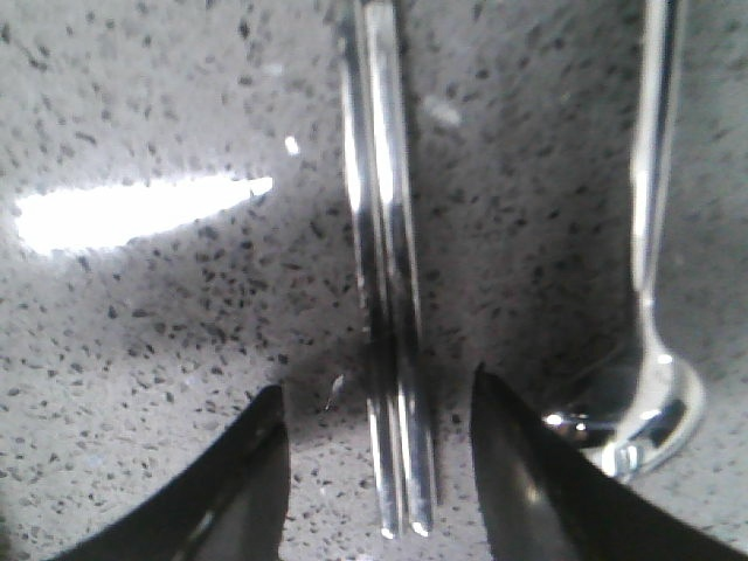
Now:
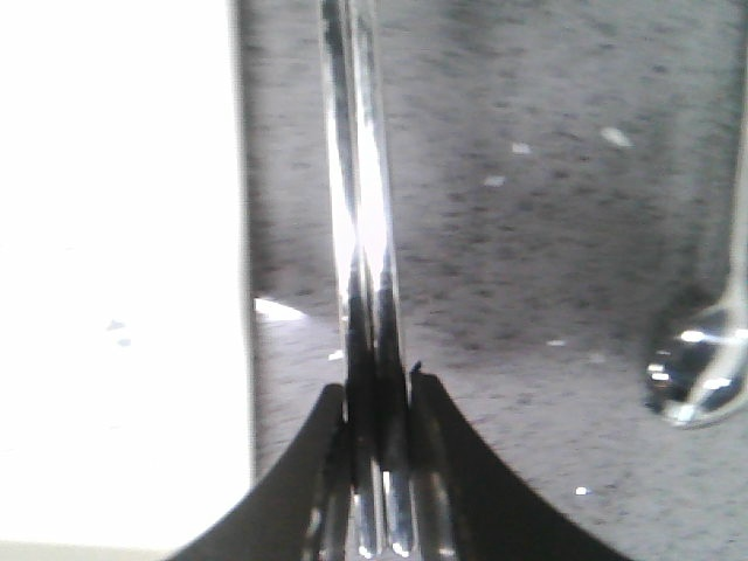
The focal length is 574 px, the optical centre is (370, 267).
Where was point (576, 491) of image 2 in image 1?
out of view
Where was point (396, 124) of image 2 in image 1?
[67, 134]
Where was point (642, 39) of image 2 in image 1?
out of view
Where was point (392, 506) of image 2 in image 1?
moved
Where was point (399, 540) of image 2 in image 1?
moved
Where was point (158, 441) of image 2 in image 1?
out of view
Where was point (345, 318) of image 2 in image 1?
moved
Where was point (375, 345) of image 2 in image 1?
moved
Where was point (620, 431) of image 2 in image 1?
hidden
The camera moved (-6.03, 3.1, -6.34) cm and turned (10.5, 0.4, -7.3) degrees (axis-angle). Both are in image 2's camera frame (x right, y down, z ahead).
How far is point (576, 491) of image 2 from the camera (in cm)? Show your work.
Same point in image 1: out of view, so can't triangulate
Depth by eye: about 19.5 cm
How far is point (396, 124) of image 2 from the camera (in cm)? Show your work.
Same point in image 1: (67, 134)
Lens distortion: small
Corrected for the turn = (67, 134) rotated by (-10.5, -0.4, 7.3) degrees = (84, 205)
Shift in x = 84 - 396 = -312 px
Pixels from centre = 84 - 370 = -286 px
Depth = (focal length * move right - pixels from centre * move ahead) / shift = (574 * (-6.03) - (-286) * (-6.34)) / (-312) = (-3461.22 - 1813.24) / (-312) = -5274.46 / (-312) = 16.9 cm
